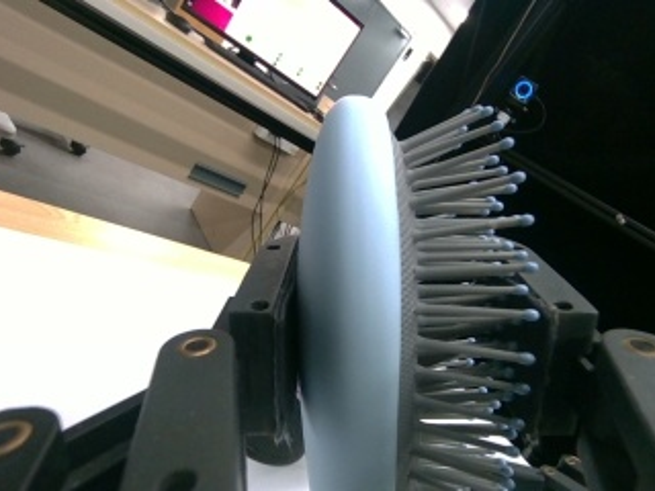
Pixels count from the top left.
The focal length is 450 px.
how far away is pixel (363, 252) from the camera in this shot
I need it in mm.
73
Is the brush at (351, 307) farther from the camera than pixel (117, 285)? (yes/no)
No.
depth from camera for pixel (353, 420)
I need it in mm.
71
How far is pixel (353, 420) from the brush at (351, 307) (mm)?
18
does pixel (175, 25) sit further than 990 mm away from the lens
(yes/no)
Yes.
